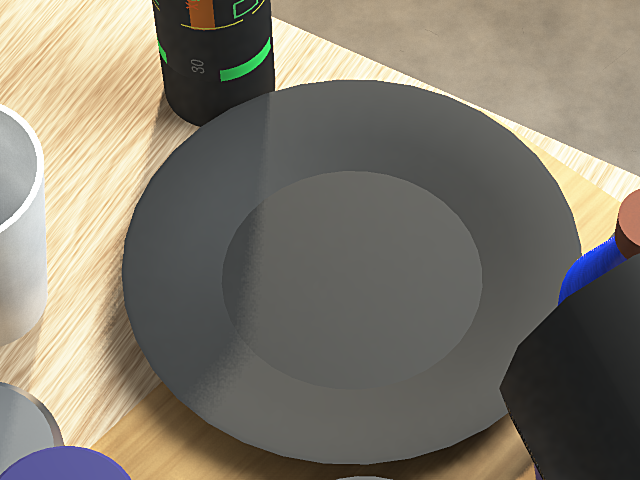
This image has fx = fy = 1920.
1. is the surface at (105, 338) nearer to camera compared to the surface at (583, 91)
yes
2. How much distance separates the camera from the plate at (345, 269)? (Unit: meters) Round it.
approx. 0.96m
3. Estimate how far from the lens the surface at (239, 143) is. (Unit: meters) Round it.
approx. 0.99m
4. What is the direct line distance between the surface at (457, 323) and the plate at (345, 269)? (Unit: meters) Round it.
approx. 0.06m
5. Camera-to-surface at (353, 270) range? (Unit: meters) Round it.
approx. 0.96m
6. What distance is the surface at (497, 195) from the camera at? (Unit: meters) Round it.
approx. 0.97m
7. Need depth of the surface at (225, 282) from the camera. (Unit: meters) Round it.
approx. 0.95m
